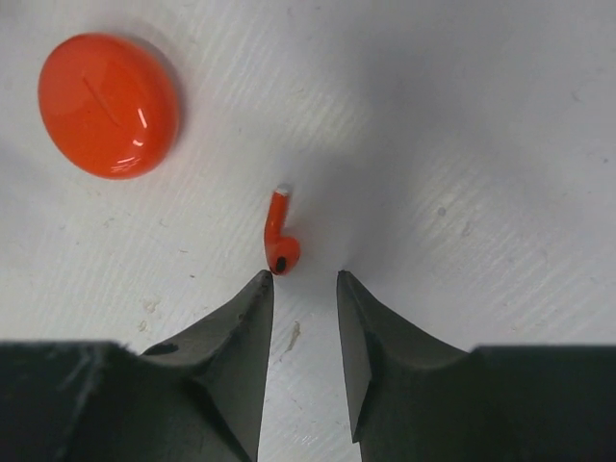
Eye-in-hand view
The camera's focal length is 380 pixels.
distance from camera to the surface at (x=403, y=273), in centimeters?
That's 14.7 centimeters.
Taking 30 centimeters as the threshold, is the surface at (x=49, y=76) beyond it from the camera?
no
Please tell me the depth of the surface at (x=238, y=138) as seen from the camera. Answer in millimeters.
About 140 millimeters.
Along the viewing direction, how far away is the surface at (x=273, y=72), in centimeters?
It's 13.1 centimeters away.
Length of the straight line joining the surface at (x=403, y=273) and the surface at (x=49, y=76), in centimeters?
Around 14.3 centimeters.
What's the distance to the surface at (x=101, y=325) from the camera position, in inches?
Roughly 7.1 inches.
